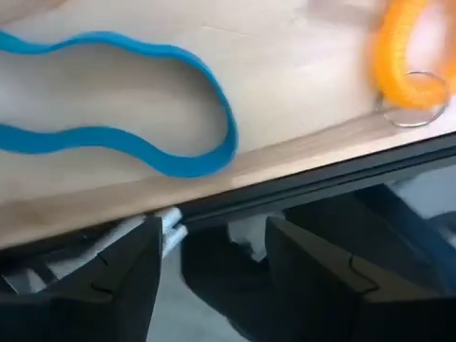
Sideways adjustment for the orange coil seen at (x=412, y=93), in cm?

8.4 cm to the right

How far is the orange coil seen at (x=412, y=93) from the tool's pointing line, up or down, in the wrist camera image, in cm?

4.3 cm up

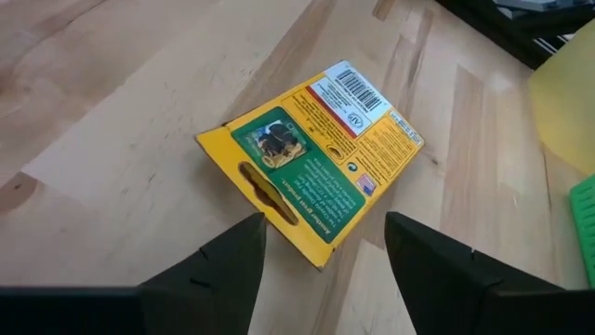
Sideways adjustment for the green tray seen at (x=579, y=213), in cm?

18.5 cm to the right

How far is the box seen at (x=314, y=152) from the tool's pointing line, up or down, in the wrist camera image, in cm?

1.9 cm up

